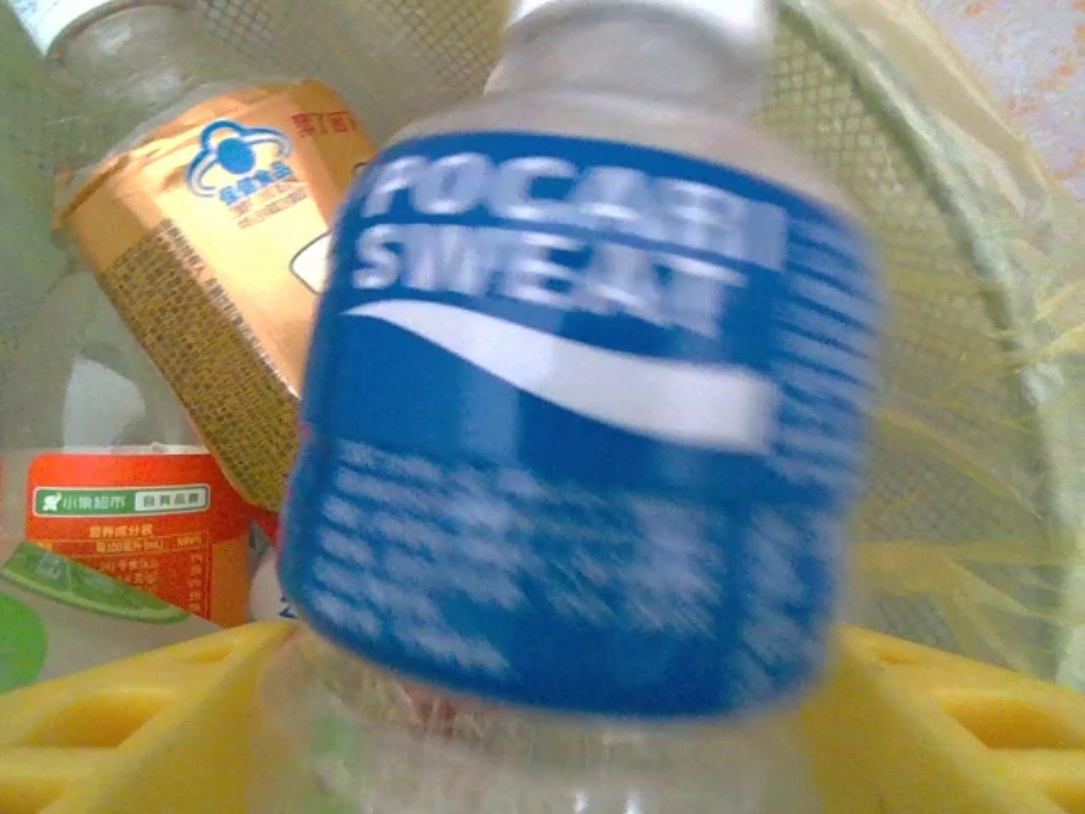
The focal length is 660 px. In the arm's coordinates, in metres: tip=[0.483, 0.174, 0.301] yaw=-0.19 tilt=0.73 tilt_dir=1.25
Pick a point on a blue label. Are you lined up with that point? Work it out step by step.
Blue label: pixel (573, 490)
Where the gripper would land, going straight down: (552, 650)
Offset right in the picture ≈ -0.002 m
Offset up in the picture ≈ 0.017 m
Picture right, in the arm's axes = (cos(yaw), sin(yaw)) = (cos(-0.19), sin(-0.19)) = (0.982, -0.189)
Picture up, in the arm's axes = (-sin(yaw), cos(yaw)) = (0.189, 0.982)
Move = offset right × picture right + offset up × picture up = -0.002 × (0.982, -0.189) + 0.017 × (0.189, 0.982) = (0.001, 0.017) m
Target = tip + move = (0.483, 0.174) + (0.001, 0.017) = (0.484, 0.191) m
Distance to move = √(0.001² + 0.017²) = 0.017 m
Lined up (within 0.02 m)? 0.017 < 0.02, so yes
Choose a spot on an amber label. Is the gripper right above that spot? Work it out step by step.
Amber label: pixel (197, 228)
Where the gripper would land, going straight down: (552, 650)
Offset right in the picture ≈ -0.063 m
Offset up in the picture ≈ 0.072 m
Picture right, in the arm's axes = (cos(yaw), sin(yaw)) = (cos(-0.19), sin(-0.19)) = (0.982, -0.189)
Picture up, in the arm's axes = (-sin(yaw), cos(yaw)) = (0.189, 0.982)
Move = offset right × picture right + offset up × picture up = -0.063 × (0.982, -0.189) + 0.072 × (0.189, 0.982) = (-0.048, 0.083) m
Target = tip + move = (0.483, 0.174) + (-0.048, 0.083) = (0.435, 0.257) m
Distance to move = √((-0.048)² + 0.083²) = 0.096 m
Lined up (within 0.02 m)? 0.096 ≥ 0.02, so no
